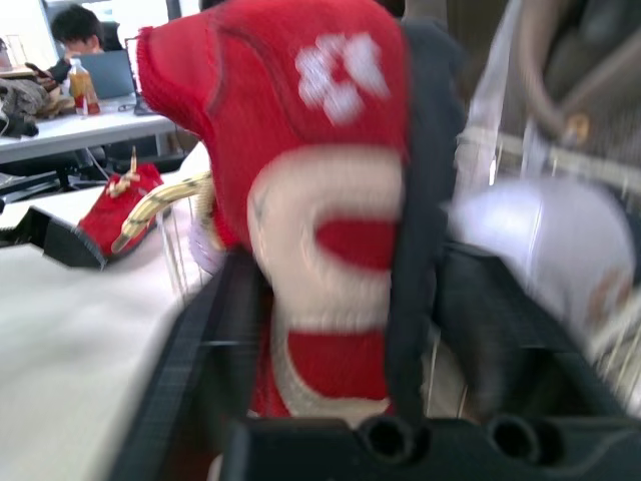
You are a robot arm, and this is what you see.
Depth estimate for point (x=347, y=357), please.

8.7 cm.

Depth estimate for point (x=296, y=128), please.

7.5 cm.

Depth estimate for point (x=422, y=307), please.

8.6 cm.

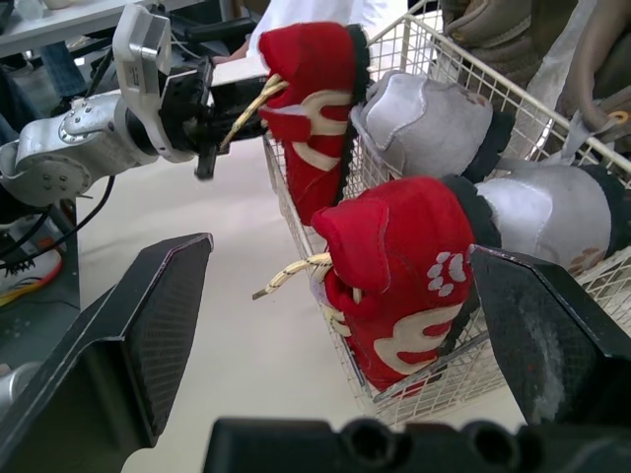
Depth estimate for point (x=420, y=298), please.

16.1 cm.

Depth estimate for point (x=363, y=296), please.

16.5 cm.

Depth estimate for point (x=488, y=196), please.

16.9 cm.

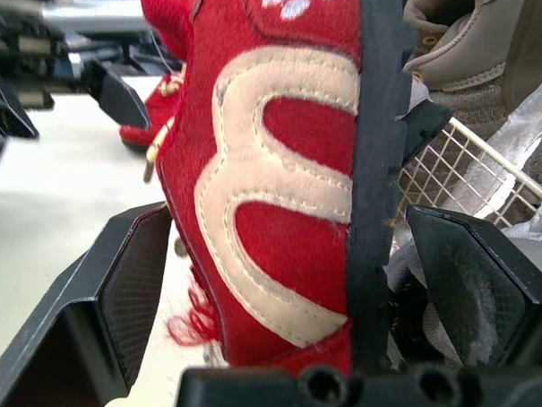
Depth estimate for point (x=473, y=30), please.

16.7 cm.

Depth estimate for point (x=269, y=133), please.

7.8 cm.

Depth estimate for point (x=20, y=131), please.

17.7 cm.

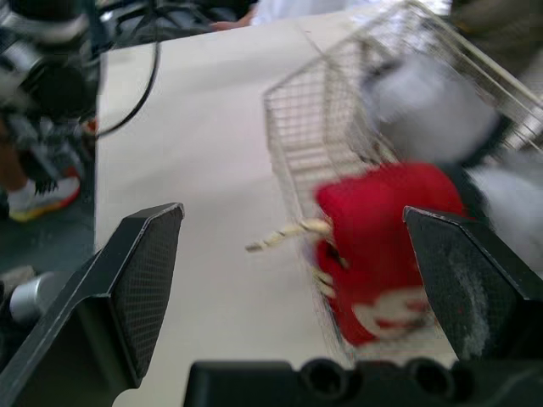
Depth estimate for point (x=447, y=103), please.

17.9 cm.

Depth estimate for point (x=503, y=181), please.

15.0 cm.

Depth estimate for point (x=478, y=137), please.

18.5 cm.

